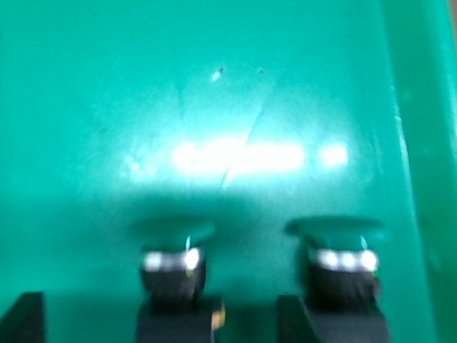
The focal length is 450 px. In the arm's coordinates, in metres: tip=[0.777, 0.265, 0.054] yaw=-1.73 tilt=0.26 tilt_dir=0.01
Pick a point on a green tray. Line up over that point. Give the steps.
Green tray: at (111, 40)
Going straight down, the gripper lands at: (171, 297)
Error right in the picture ≈ -0.032 m
Error up in the picture ≈ 0.123 m
Picture right, in the arm's axes = (cos(yaw), sin(yaw)) = (cos(-1.73), sin(-1.73)) = (-0.159, -0.987)
Picture up, in the arm's axes = (-sin(yaw), cos(yaw)) = (0.987, -0.159)
Move = error right × picture right + error up × picture up = -0.032 × (-0.159, -0.987) + 0.123 × (0.987, -0.159) = (0.126, 0.012) m
New position = tip + move = (0.777, 0.265) + (0.126, 0.012) = (0.903, 0.277) m
Length of the move = √(0.126² + 0.012²) = 0.127 m
Lined up before the move (within 0.02 m)? 0.127 ≥ 0.02, so no
